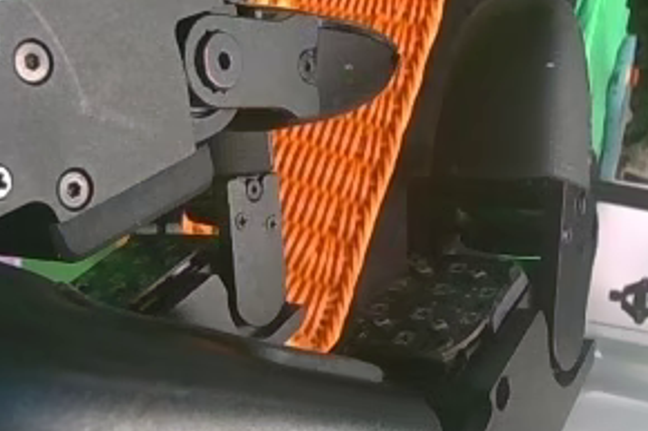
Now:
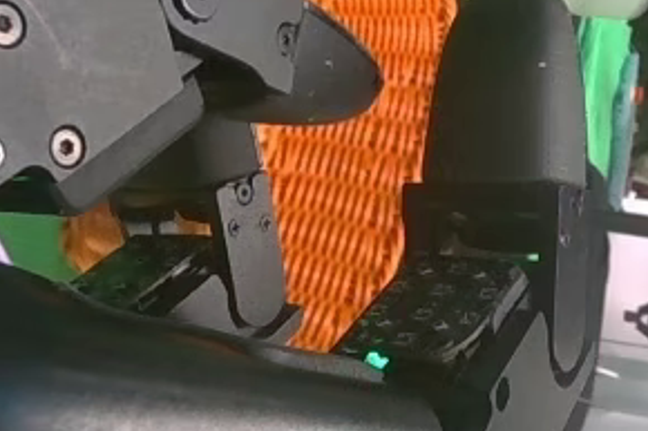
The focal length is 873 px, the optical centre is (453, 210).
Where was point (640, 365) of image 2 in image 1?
[623, 345]
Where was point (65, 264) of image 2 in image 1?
hidden
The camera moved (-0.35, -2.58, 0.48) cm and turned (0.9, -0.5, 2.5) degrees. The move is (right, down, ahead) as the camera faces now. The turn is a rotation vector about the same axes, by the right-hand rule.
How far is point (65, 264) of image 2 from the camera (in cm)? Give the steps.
Match in image 1: hidden, so can't triangulate
Depth by eye ≈ 32.2 cm
